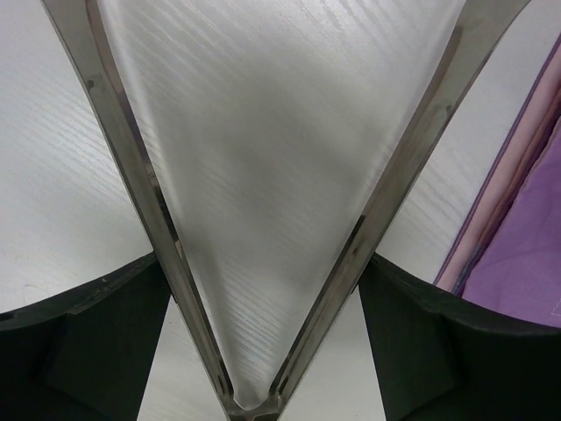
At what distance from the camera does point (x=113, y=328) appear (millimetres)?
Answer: 99
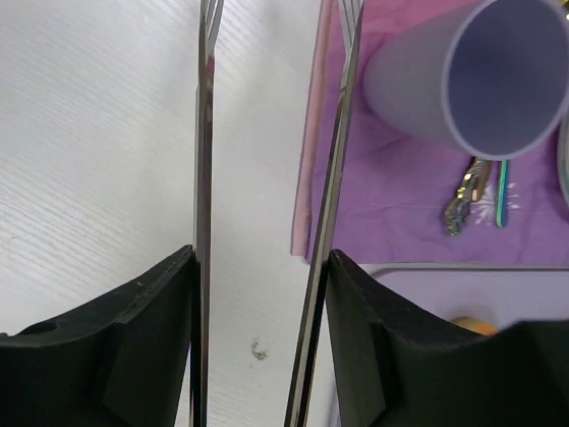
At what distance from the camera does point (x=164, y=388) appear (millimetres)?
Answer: 107
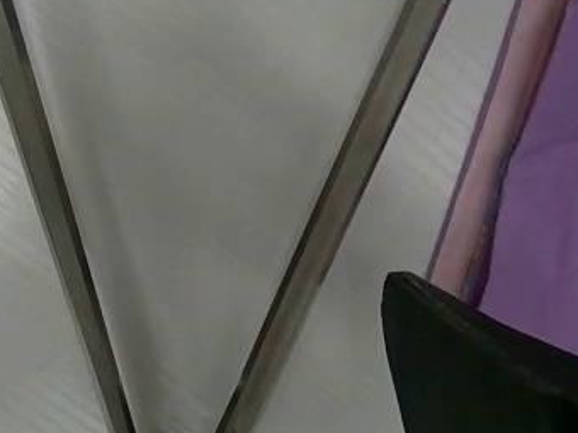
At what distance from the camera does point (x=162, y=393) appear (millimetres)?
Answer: 195
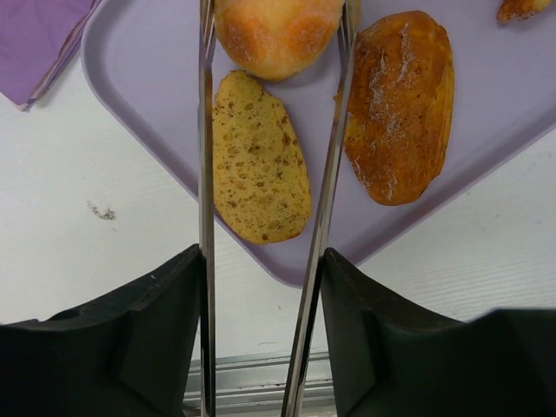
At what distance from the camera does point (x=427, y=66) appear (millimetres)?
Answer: 160
